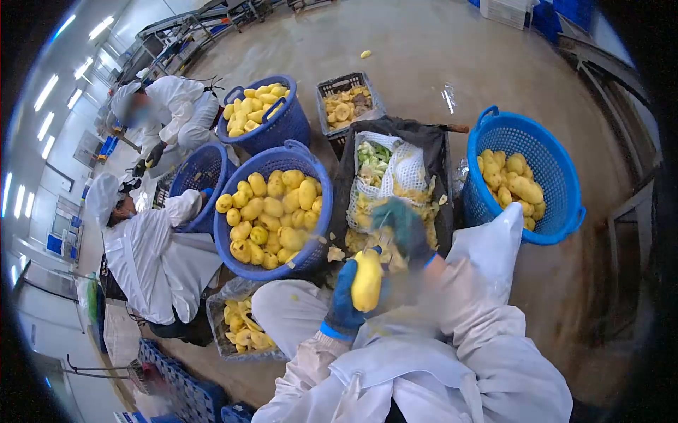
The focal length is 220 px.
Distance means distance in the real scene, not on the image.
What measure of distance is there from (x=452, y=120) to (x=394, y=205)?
95.3 centimetres

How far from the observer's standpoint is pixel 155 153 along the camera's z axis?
0.848m

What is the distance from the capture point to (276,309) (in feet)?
1.438

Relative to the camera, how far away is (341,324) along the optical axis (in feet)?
1.170

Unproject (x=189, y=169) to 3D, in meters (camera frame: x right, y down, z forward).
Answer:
(-0.790, -0.250, 0.931)

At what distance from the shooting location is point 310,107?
1219 millimetres

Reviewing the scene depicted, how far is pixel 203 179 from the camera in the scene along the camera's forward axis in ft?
3.403

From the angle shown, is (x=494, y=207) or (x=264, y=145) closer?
(x=494, y=207)

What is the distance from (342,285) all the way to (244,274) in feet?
1.223

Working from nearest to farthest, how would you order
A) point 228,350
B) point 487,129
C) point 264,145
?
1. point 487,129
2. point 228,350
3. point 264,145

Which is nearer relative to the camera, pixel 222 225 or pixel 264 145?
pixel 222 225

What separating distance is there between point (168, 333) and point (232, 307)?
15.38 inches

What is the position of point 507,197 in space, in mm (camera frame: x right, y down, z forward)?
(549, -62, 550)

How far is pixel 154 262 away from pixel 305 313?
66.8cm

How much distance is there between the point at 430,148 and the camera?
61.0cm

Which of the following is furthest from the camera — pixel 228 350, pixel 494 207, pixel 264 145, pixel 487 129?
pixel 264 145

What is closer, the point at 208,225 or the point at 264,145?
the point at 208,225

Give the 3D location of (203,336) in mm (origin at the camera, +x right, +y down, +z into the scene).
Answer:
(-703, 627, 840)

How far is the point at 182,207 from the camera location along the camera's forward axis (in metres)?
0.699

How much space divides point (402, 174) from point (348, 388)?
613 mm

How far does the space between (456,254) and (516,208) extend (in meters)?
0.172

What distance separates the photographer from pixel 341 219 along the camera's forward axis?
2.361 ft

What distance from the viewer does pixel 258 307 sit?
451mm
